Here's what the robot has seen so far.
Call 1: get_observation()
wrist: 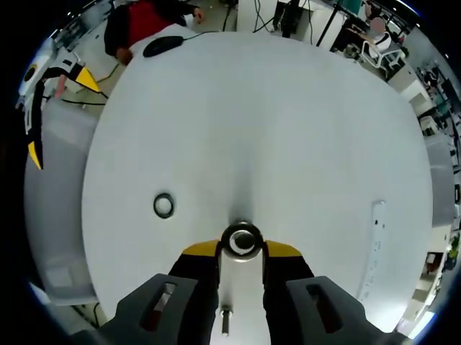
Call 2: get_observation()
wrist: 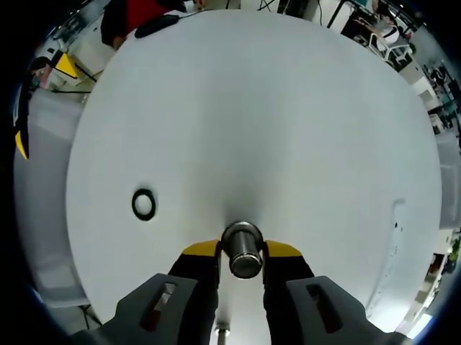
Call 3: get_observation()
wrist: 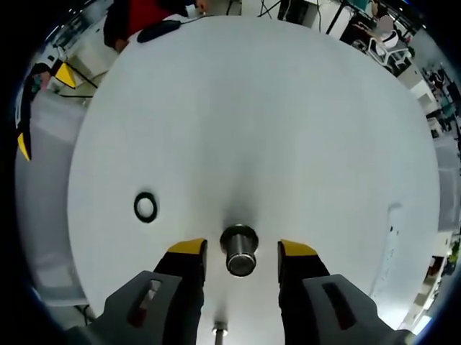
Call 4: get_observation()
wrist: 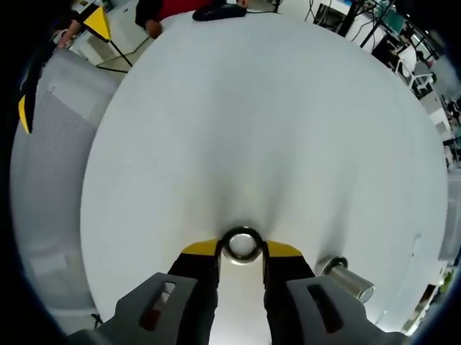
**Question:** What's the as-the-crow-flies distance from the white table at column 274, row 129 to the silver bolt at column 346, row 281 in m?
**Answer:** approx. 0.151 m

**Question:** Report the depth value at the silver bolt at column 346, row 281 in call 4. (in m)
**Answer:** approx. 0.075 m

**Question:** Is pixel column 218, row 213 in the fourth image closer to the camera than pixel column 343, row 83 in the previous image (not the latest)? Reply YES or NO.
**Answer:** YES

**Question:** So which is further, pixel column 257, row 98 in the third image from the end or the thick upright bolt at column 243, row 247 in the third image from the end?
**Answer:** pixel column 257, row 98 in the third image from the end

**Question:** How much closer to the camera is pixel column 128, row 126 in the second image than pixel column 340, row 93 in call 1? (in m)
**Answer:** 0.088 m

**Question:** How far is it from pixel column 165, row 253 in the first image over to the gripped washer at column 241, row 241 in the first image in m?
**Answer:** approx. 0.125 m

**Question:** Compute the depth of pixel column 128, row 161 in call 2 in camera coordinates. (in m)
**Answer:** approx. 0.148 m

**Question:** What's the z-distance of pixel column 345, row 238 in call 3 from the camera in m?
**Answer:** approx. 0.143 m

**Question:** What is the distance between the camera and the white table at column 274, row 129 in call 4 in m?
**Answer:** approx. 0.136 m

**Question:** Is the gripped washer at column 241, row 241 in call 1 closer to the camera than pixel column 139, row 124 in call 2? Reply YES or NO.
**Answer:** YES

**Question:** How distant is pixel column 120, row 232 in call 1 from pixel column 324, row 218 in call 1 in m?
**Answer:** approx. 0.312 m

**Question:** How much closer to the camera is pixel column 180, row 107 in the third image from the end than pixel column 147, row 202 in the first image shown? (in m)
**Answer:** 0.033 m

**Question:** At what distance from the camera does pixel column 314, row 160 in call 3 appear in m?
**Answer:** approx. 0.158 m

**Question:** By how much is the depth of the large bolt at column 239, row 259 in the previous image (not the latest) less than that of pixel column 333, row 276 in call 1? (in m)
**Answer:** 0.090 m

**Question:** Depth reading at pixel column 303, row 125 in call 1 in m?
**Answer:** approx. 0.218 m

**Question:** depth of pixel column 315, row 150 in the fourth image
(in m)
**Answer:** approx. 0.133 m

